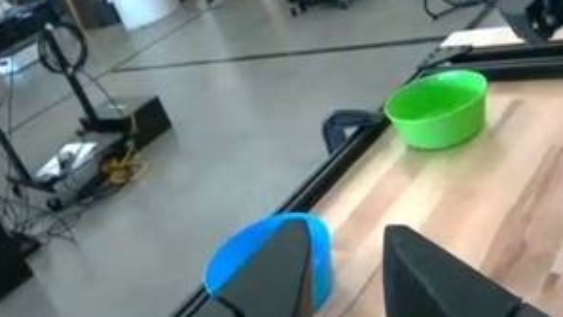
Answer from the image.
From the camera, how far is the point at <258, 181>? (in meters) ~2.689 meters
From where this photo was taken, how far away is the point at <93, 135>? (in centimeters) ~349.8 centimeters
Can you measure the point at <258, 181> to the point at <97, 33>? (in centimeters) ~366.5 centimeters
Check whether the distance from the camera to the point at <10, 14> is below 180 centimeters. No
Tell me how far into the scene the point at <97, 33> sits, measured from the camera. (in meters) ~5.726 meters
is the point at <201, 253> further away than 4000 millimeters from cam No
